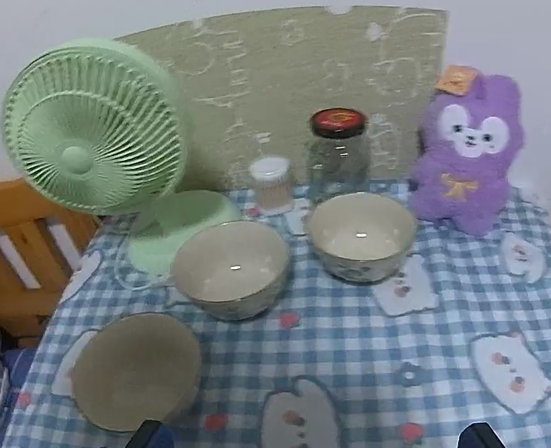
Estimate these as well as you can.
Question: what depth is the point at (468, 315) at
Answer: ~0.417 m

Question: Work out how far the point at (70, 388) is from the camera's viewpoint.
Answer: ~0.407 m

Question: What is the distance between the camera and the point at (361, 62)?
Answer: ~0.529 m

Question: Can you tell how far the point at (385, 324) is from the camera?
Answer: ~0.427 m

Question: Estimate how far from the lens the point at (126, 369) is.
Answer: ~0.374 m

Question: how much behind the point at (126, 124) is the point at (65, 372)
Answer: ~0.065 m

